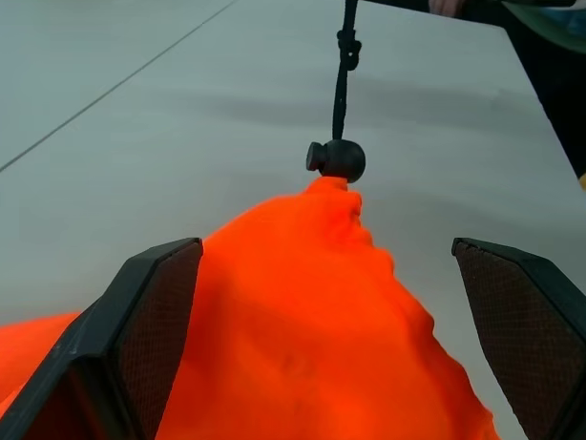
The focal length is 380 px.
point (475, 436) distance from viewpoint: 9.4 cm
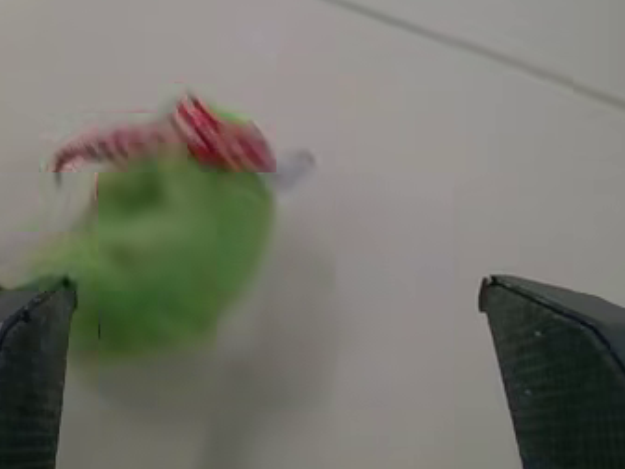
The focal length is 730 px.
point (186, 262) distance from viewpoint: 14.2 cm
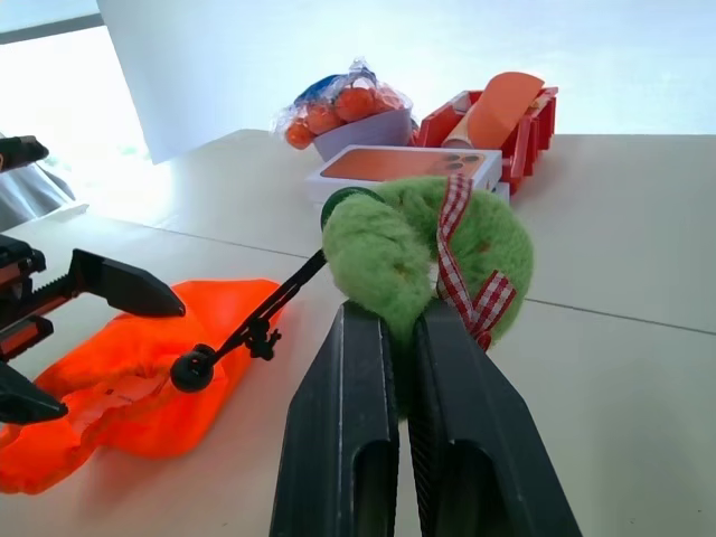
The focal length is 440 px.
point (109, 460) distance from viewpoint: 26.0 cm
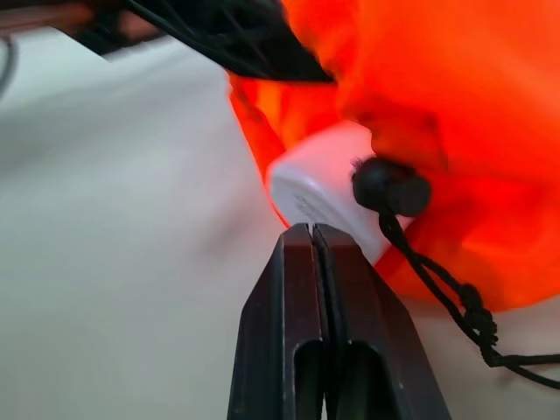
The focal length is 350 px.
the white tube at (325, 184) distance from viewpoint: 9.5 cm
